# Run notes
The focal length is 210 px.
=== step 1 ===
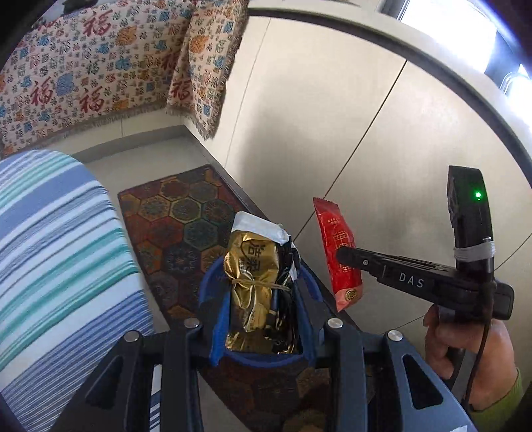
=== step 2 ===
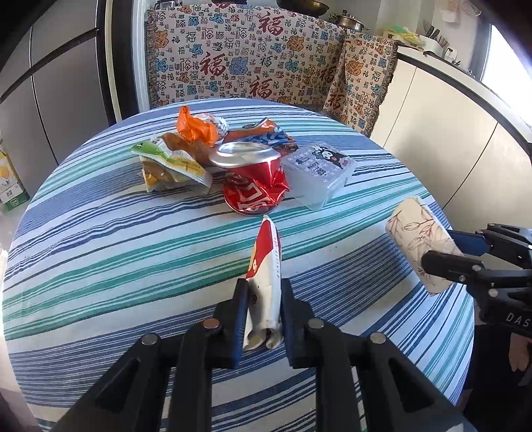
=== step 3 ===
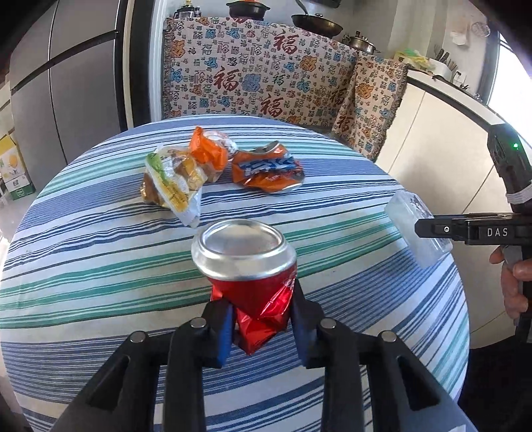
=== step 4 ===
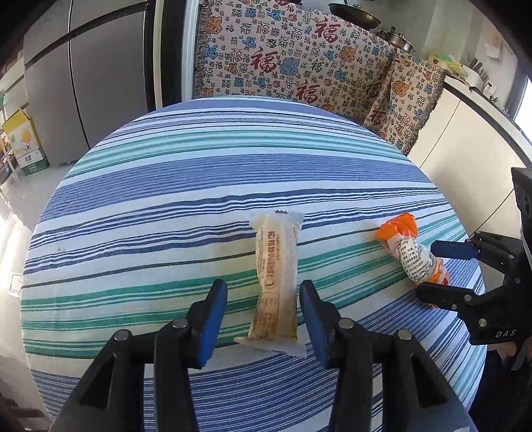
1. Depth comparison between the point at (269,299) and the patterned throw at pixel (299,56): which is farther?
The patterned throw at pixel (299,56).
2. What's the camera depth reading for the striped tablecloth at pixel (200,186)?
0.181 m.
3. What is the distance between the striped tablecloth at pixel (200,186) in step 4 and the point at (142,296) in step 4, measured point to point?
0.110 m.
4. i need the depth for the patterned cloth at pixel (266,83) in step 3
0.777 m.
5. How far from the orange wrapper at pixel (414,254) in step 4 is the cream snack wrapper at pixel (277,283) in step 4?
0.132 m.
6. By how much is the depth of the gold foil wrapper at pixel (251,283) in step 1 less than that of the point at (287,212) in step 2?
0.081 m.
